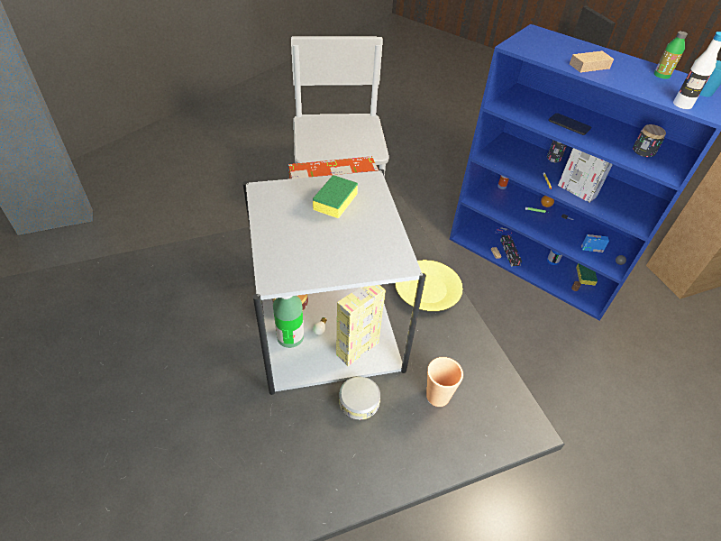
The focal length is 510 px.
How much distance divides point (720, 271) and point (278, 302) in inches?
90.75

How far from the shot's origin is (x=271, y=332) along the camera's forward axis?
1176mm

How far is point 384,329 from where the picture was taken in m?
1.196

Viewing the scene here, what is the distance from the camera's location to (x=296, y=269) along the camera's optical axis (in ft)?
2.951

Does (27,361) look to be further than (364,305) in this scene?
Yes

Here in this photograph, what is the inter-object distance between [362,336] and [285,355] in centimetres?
18.5

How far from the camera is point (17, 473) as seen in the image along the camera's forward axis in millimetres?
945

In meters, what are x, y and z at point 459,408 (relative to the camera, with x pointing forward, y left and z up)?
(1.076, -0.208, -0.292)

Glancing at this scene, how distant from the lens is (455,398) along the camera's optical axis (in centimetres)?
109.2

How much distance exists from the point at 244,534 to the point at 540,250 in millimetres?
2165

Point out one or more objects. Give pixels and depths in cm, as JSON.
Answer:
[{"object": "cup", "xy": [442, 376], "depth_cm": 108.3}, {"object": "sponge", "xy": [334, 196], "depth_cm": 99.6}, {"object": "box", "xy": [359, 322], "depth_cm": 103.3}, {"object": "plate", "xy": [435, 288], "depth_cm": 129.8}]

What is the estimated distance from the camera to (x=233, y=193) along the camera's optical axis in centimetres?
286.9

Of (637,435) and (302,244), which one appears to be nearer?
(302,244)

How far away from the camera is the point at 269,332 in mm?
1176

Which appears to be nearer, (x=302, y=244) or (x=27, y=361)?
(x=302, y=244)

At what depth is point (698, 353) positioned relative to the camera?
7.410ft

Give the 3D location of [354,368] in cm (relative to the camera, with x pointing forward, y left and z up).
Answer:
(112.1, 1.3, -21.5)

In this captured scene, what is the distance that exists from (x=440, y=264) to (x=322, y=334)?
373 mm
